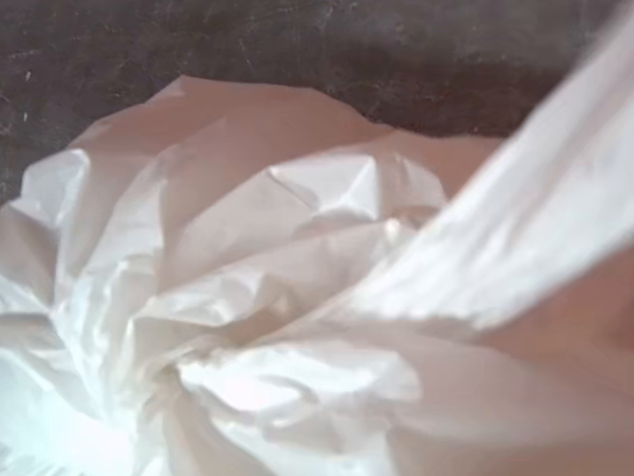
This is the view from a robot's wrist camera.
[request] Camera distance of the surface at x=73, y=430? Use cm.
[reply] 11.8 centimeters
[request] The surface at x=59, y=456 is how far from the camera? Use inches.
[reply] 4.8 inches
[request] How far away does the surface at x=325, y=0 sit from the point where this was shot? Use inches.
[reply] 12.9 inches
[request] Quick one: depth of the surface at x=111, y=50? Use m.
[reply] 0.393 meters
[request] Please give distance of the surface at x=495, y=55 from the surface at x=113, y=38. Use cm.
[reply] 24.3 centimeters
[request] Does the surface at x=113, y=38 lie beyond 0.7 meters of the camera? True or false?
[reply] false
